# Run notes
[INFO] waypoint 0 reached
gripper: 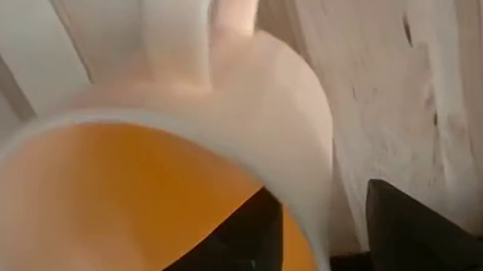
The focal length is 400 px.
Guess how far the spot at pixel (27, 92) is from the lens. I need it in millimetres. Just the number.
198
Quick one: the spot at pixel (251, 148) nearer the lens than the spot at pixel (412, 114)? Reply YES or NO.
YES
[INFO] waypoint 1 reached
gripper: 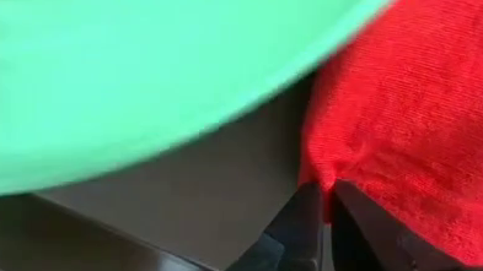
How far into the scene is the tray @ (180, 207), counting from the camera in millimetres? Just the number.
127
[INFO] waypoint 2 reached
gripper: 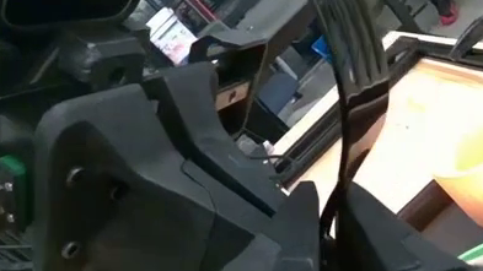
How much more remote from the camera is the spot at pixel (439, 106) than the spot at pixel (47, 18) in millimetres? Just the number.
362
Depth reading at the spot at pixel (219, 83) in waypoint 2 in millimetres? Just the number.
187
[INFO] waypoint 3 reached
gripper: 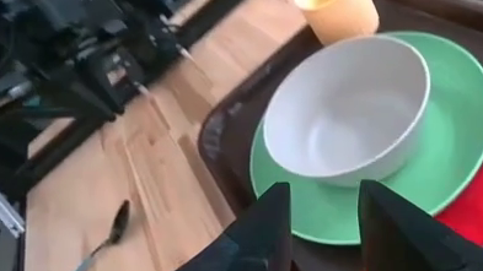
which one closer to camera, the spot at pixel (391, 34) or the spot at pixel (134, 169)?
spot at pixel (391, 34)
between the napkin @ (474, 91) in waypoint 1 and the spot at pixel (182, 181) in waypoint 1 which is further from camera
spot at pixel (182, 181) in waypoint 1
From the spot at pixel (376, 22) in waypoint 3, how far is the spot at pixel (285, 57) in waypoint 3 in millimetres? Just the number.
142
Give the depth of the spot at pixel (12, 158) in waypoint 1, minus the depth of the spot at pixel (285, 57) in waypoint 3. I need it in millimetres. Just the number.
-494
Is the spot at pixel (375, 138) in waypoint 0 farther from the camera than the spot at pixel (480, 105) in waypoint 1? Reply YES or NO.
YES
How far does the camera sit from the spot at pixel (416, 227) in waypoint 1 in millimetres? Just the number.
117
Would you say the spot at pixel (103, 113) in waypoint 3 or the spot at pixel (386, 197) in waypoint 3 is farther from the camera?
spot at pixel (103, 113) in waypoint 3
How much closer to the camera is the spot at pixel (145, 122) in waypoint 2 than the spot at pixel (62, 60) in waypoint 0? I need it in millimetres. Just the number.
71
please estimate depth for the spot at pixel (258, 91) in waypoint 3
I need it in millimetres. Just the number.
572
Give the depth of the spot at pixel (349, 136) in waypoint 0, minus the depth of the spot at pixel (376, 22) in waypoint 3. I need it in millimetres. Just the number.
-315
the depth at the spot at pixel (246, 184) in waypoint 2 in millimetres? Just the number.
114
